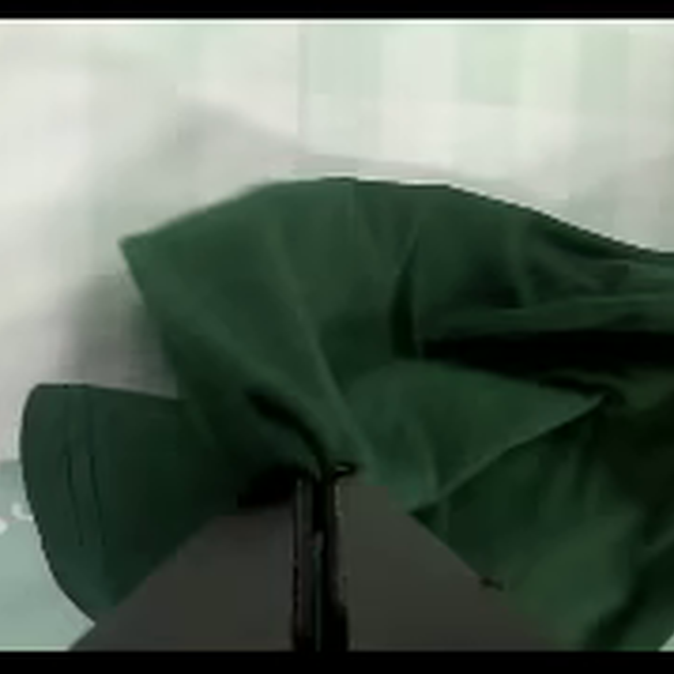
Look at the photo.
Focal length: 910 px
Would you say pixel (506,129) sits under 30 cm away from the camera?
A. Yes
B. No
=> B
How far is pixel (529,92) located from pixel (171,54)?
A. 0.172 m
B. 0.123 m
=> A
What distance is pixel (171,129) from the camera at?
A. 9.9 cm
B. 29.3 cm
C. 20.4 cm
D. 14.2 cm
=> B
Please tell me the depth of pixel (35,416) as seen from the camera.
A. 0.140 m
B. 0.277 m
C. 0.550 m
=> B
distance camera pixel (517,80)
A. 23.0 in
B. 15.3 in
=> B
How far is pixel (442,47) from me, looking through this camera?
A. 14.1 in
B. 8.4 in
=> A
